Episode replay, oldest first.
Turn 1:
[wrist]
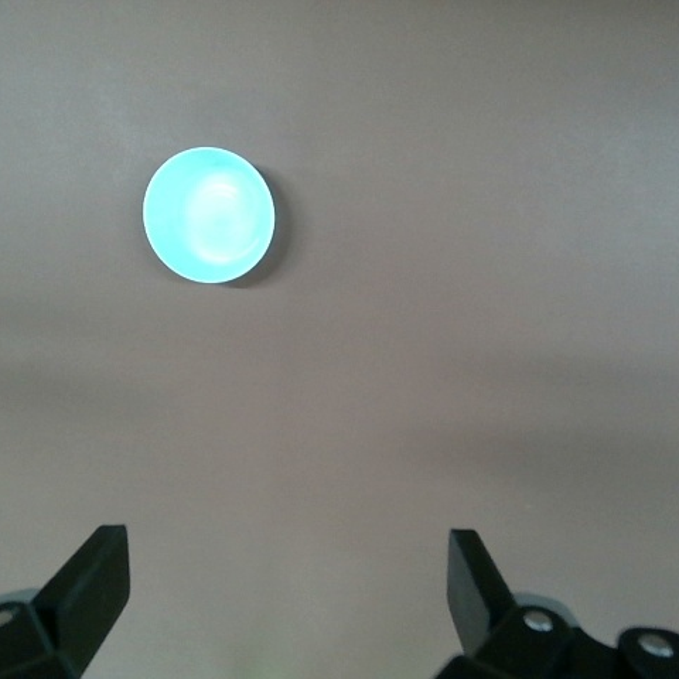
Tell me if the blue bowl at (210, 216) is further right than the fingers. No.
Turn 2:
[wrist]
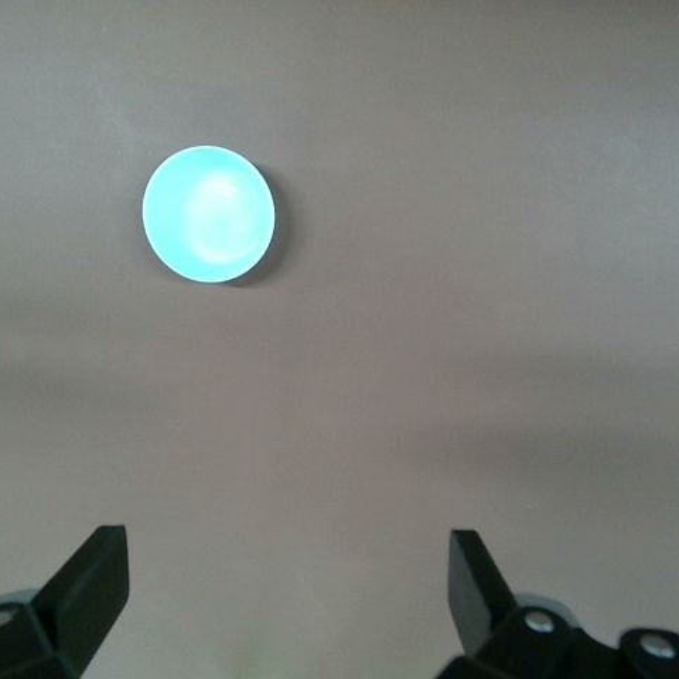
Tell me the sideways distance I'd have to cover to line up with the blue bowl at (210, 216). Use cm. Left by 10.2 cm.
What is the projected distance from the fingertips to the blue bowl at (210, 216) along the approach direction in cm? 38.3 cm.
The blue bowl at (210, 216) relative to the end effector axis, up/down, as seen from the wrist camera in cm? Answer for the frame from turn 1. Up by 13.7 cm.
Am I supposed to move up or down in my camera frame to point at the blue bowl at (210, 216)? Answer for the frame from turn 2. Up.
